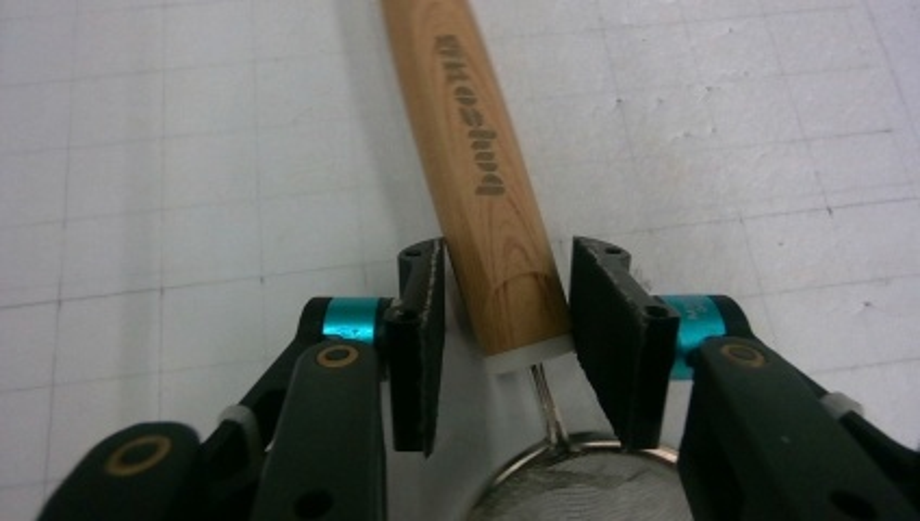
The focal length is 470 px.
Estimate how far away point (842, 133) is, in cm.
12.7
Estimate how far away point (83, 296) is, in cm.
11.0
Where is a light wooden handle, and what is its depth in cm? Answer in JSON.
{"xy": [484, 176], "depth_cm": 8.9}
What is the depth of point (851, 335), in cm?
11.4
